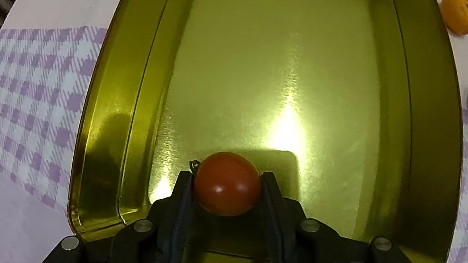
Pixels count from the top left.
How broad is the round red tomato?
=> About 2.9 cm.
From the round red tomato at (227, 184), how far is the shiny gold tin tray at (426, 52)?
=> About 14.1 cm.
